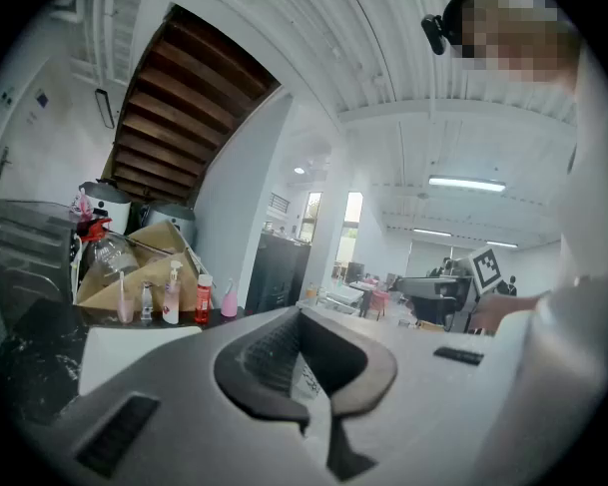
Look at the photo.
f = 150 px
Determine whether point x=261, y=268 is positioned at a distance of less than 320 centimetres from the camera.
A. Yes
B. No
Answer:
A
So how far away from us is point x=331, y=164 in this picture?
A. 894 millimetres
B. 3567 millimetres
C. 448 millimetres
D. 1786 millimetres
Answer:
D
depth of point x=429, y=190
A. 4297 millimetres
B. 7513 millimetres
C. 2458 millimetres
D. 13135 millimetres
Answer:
C
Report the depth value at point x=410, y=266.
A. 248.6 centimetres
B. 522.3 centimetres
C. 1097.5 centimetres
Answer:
B
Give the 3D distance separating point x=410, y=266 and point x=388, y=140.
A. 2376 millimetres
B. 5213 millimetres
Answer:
B
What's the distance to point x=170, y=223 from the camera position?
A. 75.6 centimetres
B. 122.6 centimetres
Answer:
A
